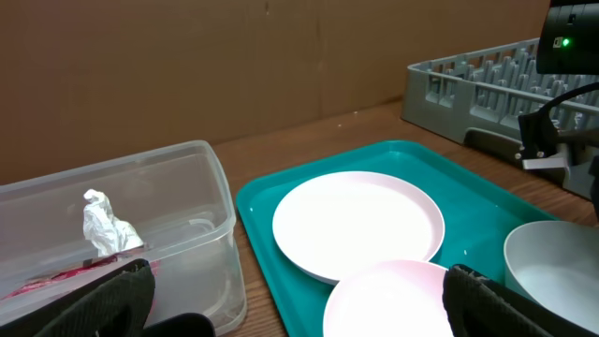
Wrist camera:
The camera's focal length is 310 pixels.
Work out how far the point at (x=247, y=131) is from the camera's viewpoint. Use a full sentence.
Seen from the camera, the point at (x=247, y=131) lies at a depth of 62.3 cm.

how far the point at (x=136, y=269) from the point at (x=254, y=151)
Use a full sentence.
The point at (x=136, y=269) and the point at (x=254, y=151) sit about 48.2 cm from each other.

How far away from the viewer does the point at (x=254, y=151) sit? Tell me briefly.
The depth at the point at (x=254, y=151) is 56.3 cm.

